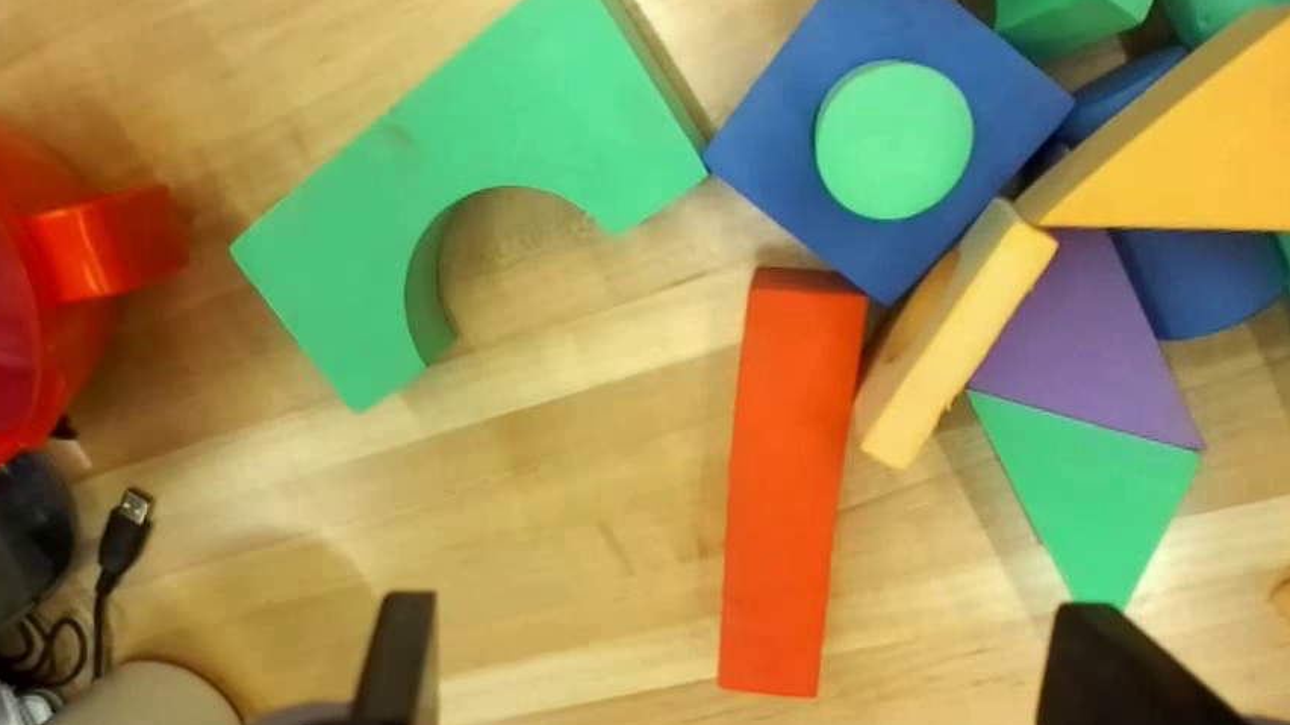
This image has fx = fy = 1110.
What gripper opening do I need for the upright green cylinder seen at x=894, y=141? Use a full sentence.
To grasp the upright green cylinder seen at x=894, y=141, the gripper must open about 3.9 cm.

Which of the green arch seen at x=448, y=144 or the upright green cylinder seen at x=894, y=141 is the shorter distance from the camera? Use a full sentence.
Of the green arch seen at x=448, y=144 and the upright green cylinder seen at x=894, y=141, nearest the camera position is the upright green cylinder.

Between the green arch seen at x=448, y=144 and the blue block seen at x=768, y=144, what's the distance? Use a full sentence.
The green arch seen at x=448, y=144 and the blue block seen at x=768, y=144 sit about 10.0 cm from each other.

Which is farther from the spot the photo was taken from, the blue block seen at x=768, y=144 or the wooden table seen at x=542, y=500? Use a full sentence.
For the blue block seen at x=768, y=144 versus the wooden table seen at x=542, y=500, the deeper object is the wooden table.

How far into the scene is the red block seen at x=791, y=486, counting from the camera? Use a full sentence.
The camera sees the red block seen at x=791, y=486 at a depth of 37.7 cm.

